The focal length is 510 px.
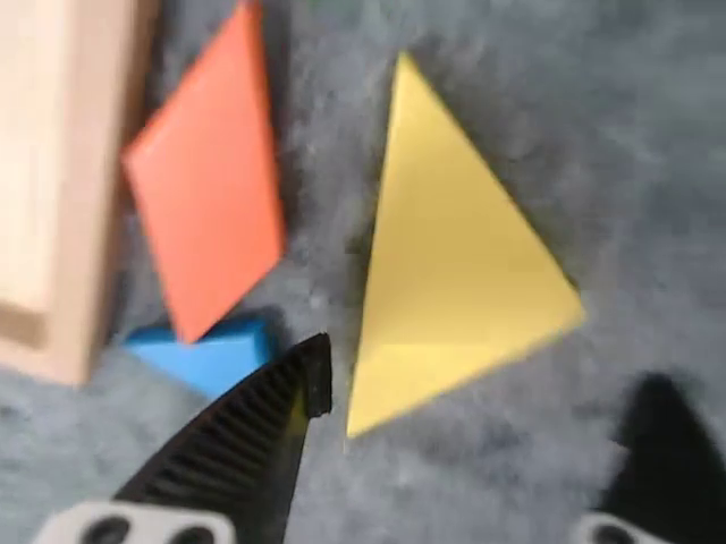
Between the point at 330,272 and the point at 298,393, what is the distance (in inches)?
1.15

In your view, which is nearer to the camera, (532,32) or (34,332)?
(532,32)

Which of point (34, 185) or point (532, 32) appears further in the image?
point (34, 185)

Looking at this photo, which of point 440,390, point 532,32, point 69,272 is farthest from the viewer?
point 440,390

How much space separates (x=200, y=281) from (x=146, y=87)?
4.0cm

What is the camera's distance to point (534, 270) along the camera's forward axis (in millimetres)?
113

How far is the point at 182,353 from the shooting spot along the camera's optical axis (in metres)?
0.128

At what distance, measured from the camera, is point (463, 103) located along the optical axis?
0.321ft

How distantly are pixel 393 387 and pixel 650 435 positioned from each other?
6.1cm

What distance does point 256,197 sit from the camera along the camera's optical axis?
101mm

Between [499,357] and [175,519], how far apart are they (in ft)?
0.270

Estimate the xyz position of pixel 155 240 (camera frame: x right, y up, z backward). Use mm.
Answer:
(-42, 5, -107)

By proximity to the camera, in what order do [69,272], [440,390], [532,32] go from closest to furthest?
[532,32] → [69,272] → [440,390]

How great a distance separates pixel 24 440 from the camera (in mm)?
162

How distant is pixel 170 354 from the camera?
0.129m

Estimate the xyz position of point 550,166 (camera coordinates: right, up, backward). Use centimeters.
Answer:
(3.9, 2.0, -10.4)

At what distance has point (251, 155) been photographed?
0.316ft

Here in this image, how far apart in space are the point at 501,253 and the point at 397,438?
0.233 ft

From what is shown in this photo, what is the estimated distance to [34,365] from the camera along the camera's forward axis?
129mm

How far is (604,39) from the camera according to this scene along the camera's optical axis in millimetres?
91

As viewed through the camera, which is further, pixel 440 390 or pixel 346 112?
pixel 440 390

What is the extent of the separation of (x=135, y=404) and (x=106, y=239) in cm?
6.2

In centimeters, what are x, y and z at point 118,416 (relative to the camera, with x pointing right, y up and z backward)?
(-7.1, -4.5, -15.3)
